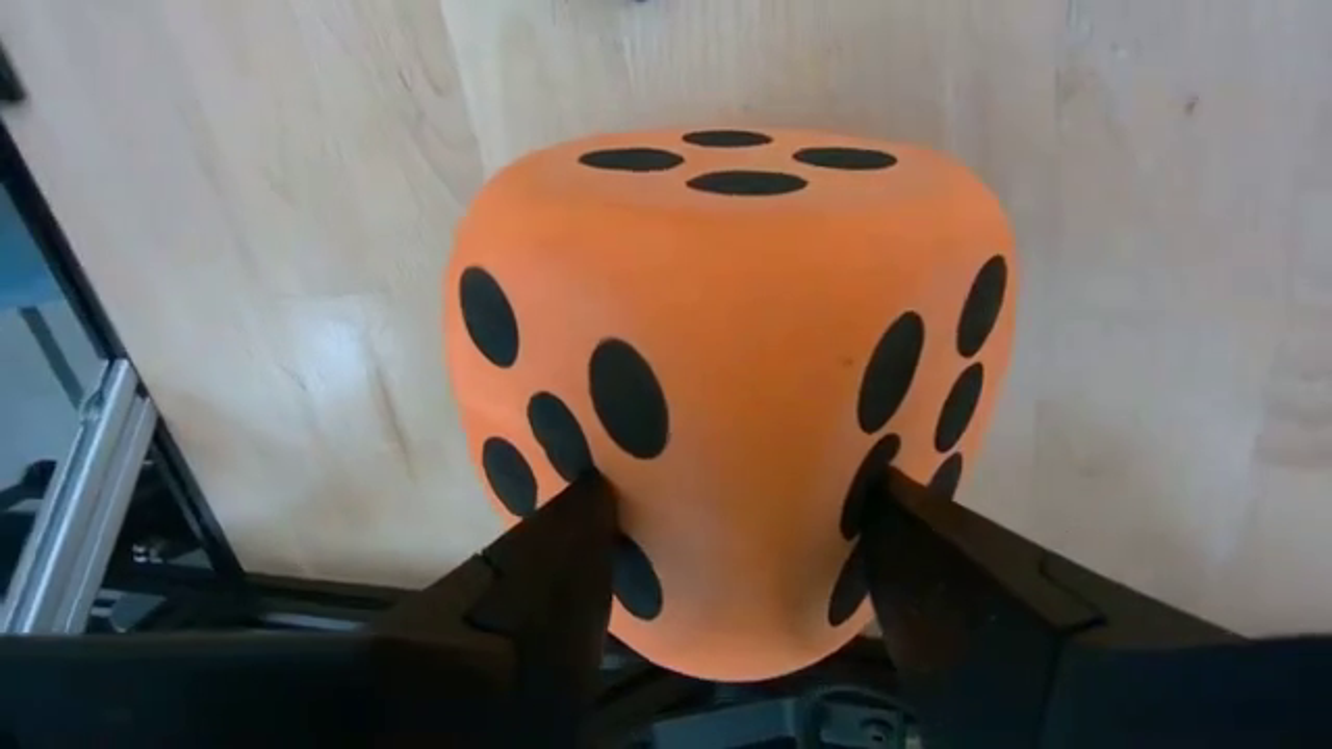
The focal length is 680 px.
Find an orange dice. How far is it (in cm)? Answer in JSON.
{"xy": [729, 290], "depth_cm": 8.2}
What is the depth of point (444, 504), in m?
0.250
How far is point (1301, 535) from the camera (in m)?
0.162
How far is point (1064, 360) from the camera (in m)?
0.161
